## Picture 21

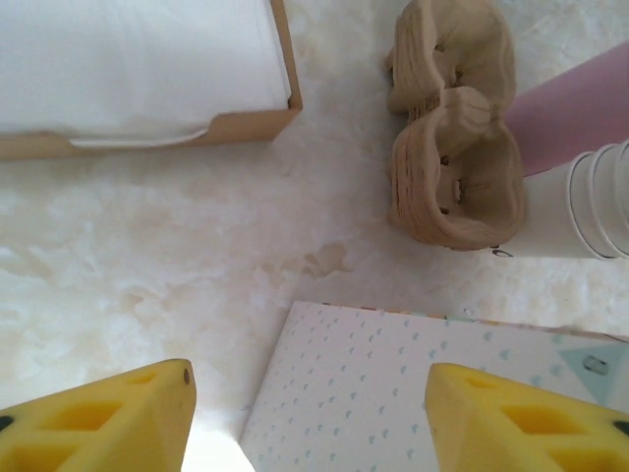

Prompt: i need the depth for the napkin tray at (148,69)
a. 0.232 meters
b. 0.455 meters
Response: a

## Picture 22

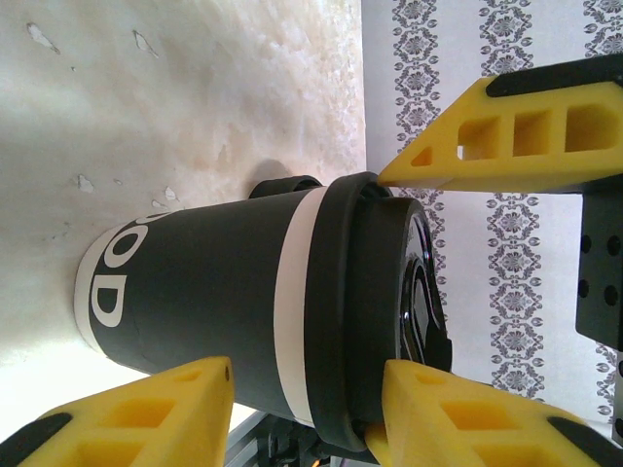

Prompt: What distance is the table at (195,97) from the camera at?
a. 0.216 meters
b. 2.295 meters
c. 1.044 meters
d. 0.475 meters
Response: a

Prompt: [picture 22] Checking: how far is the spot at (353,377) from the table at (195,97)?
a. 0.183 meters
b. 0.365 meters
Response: a

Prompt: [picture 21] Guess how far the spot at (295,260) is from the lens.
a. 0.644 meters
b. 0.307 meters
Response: b

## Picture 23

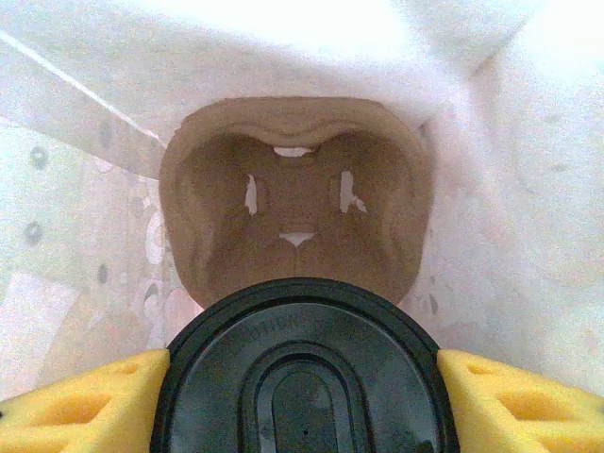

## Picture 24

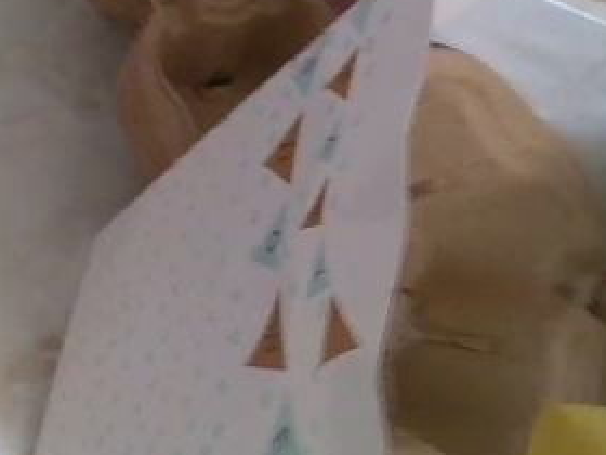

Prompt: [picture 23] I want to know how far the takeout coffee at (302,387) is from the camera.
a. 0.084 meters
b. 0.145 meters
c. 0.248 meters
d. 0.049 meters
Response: a

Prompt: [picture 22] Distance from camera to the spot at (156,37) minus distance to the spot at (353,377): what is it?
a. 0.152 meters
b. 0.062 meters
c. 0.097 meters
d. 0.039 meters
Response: c

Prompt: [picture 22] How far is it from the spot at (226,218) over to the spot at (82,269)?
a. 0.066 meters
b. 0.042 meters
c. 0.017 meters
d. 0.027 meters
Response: a

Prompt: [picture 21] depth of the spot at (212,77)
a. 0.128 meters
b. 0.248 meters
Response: b

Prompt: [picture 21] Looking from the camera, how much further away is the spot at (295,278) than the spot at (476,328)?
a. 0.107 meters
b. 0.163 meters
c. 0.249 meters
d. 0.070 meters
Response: b

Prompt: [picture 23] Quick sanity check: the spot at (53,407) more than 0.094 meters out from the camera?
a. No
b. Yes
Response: a

